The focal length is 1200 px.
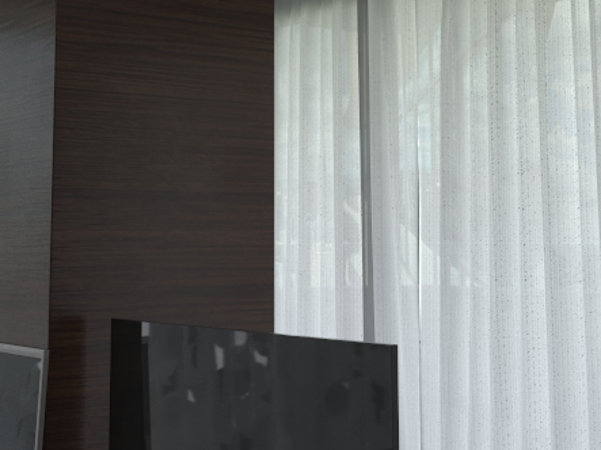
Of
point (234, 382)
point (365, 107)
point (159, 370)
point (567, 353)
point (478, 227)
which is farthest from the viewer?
point (365, 107)

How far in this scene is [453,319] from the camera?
4301 mm

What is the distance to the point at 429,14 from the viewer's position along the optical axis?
174 inches

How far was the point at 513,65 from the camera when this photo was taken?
13.5 ft

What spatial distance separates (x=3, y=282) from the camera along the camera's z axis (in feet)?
12.4

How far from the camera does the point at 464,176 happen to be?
4304 millimetres

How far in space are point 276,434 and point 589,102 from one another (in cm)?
164

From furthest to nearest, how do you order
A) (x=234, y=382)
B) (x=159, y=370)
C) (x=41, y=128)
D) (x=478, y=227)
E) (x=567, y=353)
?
(x=478, y=227)
(x=567, y=353)
(x=41, y=128)
(x=159, y=370)
(x=234, y=382)

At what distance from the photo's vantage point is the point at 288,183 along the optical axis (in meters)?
5.12

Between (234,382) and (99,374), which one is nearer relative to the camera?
(234,382)

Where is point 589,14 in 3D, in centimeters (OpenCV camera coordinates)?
(93, -67, 376)

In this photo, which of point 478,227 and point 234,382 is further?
point 478,227

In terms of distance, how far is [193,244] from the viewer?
12.5 ft

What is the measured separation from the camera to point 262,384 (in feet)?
9.57

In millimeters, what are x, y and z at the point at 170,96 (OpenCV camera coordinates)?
(-409, -403, 3755)

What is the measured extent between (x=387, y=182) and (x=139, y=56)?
1307 mm

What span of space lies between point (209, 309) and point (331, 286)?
116cm

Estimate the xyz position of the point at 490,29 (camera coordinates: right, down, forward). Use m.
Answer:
(0.66, -0.68, 4.12)

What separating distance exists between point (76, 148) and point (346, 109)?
4.99 ft

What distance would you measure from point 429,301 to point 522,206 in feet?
1.91

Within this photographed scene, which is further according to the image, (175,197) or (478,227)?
(478,227)

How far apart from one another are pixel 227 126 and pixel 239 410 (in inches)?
46.2

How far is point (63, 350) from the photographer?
139 inches
